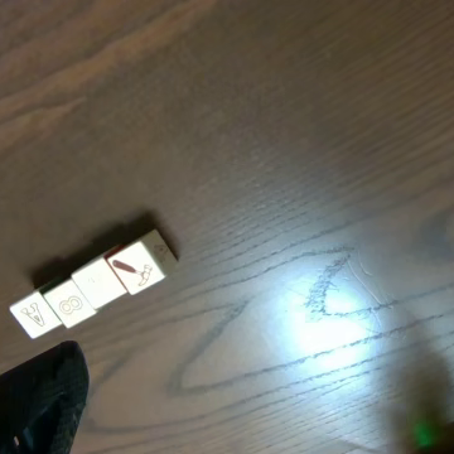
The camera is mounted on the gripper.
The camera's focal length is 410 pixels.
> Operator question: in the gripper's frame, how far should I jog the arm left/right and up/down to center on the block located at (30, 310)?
Left 182 millimeters, down 107 millimeters
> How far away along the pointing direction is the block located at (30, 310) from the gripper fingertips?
168 millimeters
